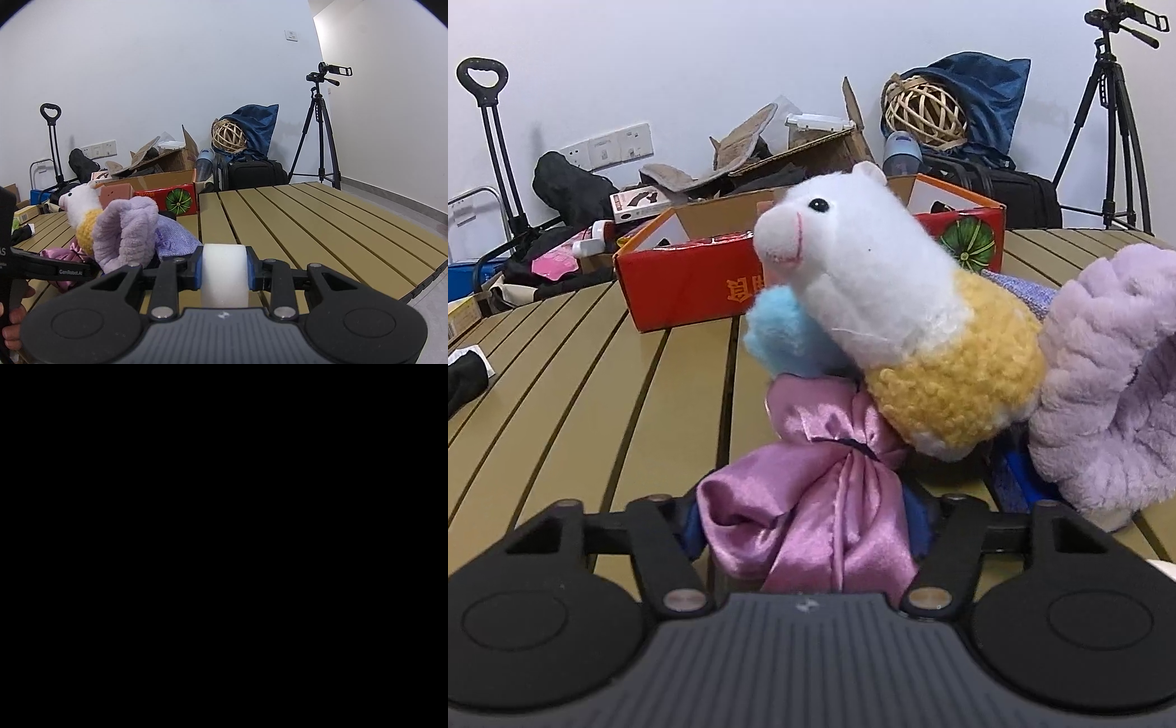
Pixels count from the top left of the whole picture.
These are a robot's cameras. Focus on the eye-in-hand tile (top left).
From where this photo was taken, how far away is point x=369, y=151?
81.1 in.
From where this photo was taken, how far away is point x=64, y=120?
39.7 in.
From where this photo was taken, how far away is the tripod @ x=319, y=134?
39.3 in.
From where this photo was taken, how far away is point x=190, y=172?
26.6 in.
From where this photo was taken, how far away is the purple cloth @ x=126, y=232?
7.3 in.
From where this photo was taken, how far away is point x=71, y=152?
39.9 in.
Which sits further from the lens, point x=261, y=180 or point x=275, y=148?
Point x=275, y=148.
depth of point x=302, y=82
46.5 in.
